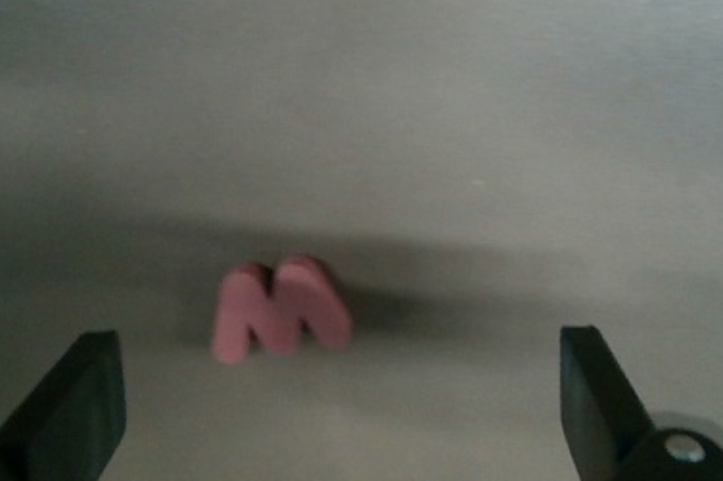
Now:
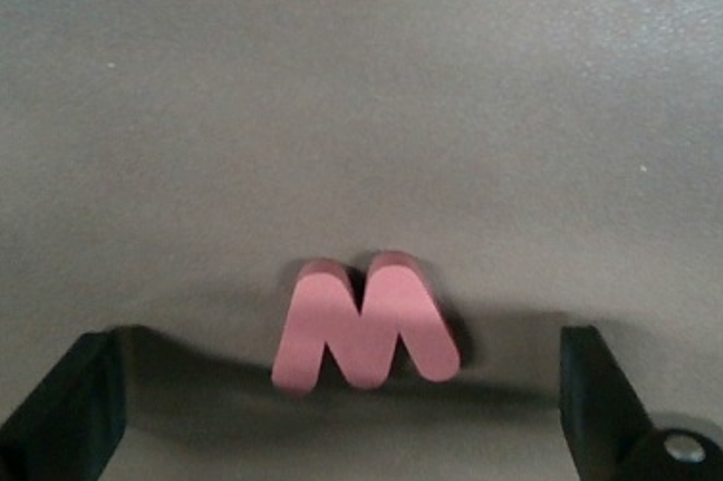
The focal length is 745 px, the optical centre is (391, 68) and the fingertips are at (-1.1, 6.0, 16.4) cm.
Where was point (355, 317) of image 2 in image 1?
[268, 305]
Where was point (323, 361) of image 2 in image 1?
[247, 337]
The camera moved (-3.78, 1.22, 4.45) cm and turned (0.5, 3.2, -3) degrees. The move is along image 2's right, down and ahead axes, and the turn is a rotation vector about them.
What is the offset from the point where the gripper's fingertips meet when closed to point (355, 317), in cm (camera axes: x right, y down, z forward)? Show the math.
In image 1: (268, 305)
Lens distortion: small
With the camera's turn undone = (268, 305) rotated by (-0.5, -3.2, 3) degrees = (212, 307)
Shift in x = 212 − 355 = -143 px
Pixels from centre = 212 − 391 = -179 px
Depth = (focal length × move right − pixels from centre × move ahead) ÷ shift = (745 × (-3.78) − (-179) × 4.45) ÷ (-143) = (-2816.1 − (-796.55)) ÷ (-143) = -2019.55 ÷ (-143) = 14.1 cm
Right of the camera = (x − centre x) × depth ÷ focal length = (355 − 391) × 14.1 ÷ 745 = -0.7 cm
Down from the camera = (y − centre y) × depth ÷ focal length = (317 − 68) × 14.1 ÷ 745 = 4.7 cm
From the fingertips = (right, down, depth) − fingertips = (-0.7, 4.7, 14.1) − (-1.1, 6.0, 16.4) = (0.4, -1.3, -2.3) cm
Between the fingers? maybe
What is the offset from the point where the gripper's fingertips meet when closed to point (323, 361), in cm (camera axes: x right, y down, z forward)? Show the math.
In image 1: (247, 337)
Lens distortion: small
With the camera's turn undone = (247, 337) rotated by (-0.5, -3.2, 3) degrees = (188, 339)
Shift in x = 188 − 323 = -135 px
Pixels from centre = 188 − 391 = -203 px
Depth = (focal length × move right − pixels from centre × move ahead) ÷ shift = (745 × (-3.78) − (-203) × 4.45) ÷ (-135) = (-2816.1 − (-903.35)) ÷ (-135) = -1912.75 ÷ (-135) = 14.2 cm
Right of the camera = (x − centre x) × depth ÷ focal length = (323 − 391) × 14.2 ÷ 745 = -1.3 cm
Down from the camera = (y − centre y) × depth ÷ focal length = (361 − 68) × 14.2 ÷ 745 = 5.6 cm
From the fingertips = (right, down, depth) − fingertips = (-1.3, 5.6, 14.2) − (-1.1, 6.0, 16.4) = (-0.2, -0.4, -2.2) cm
Between the fingers? yes
